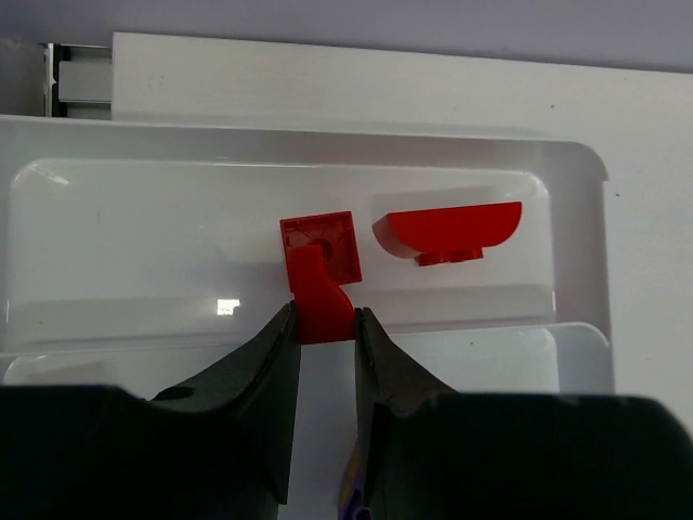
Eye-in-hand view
spatial distance the spot at (18, 67) to the white tray seen at (574, 216) = 28.8cm
the spot at (185, 264) distance from viewpoint = 19.5cm
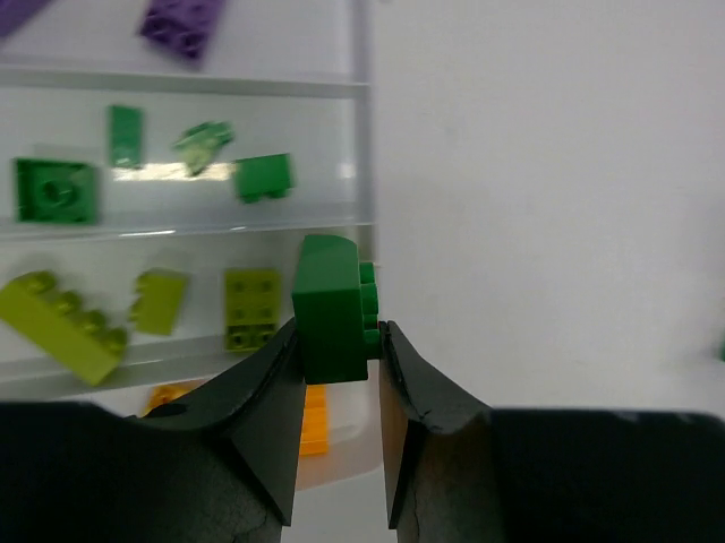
spatial distance the white tray seen at (365, 136) to the dark green lego seen at (331, 307) = 19.5cm
the spot at (158, 109) distance from viewpoint = 24.8cm
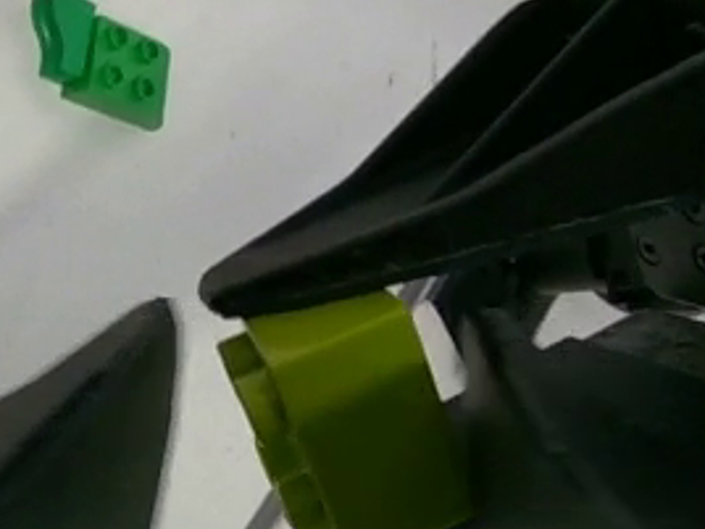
spatial distance the green lego seen at (111, 56) to the spot at (64, 314) = 10.2cm
the green lego seen at (111, 56) distance from viewpoint = 40.0cm
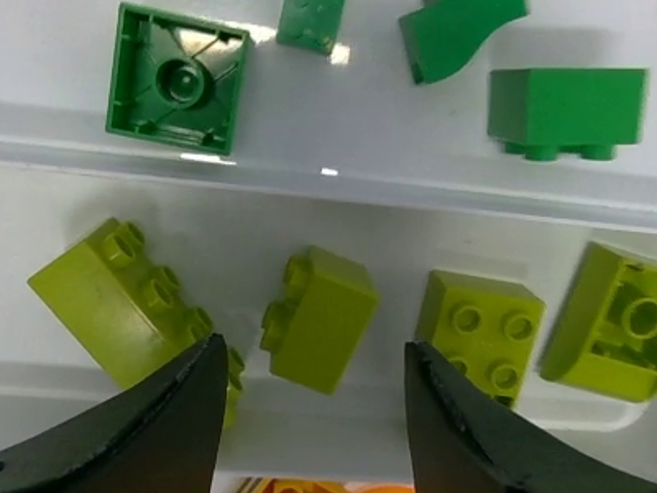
spatial distance the tray seen at (309, 181) to the spot at (158, 428) = 11.2cm
the tray seen at (309, 181) distance from viewpoint = 19.5cm
